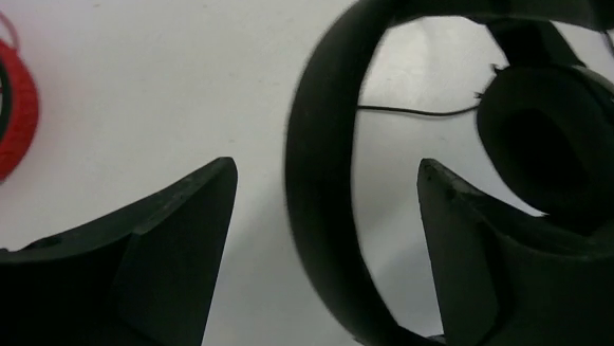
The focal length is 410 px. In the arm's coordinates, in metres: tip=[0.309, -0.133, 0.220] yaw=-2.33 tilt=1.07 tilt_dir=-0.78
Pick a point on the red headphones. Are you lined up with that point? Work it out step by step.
Red headphones: at (19, 109)
Where the gripper would land if it went straight down: (324, 165)
Offset right in the picture ≈ -0.255 m
Offset up in the picture ≈ 0.060 m
Picture right, in the arm's axes = (cos(yaw), sin(yaw)) = (cos(-2.33), sin(-2.33)) = (-0.688, -0.725)
Picture up, in the arm's axes = (-sin(yaw), cos(yaw)) = (0.725, -0.688)
Move = offset right × picture right + offset up × picture up = -0.255 × (-0.688, -0.725) + 0.060 × (0.725, -0.688) = (0.219, 0.144) m
New position = tip + move = (0.309, -0.133) + (0.219, 0.144) = (0.528, 0.011) m
Distance to move = √(0.219² + 0.144²) = 0.262 m
Lined up (within 0.02 m)? 0.262 ≥ 0.02, so no
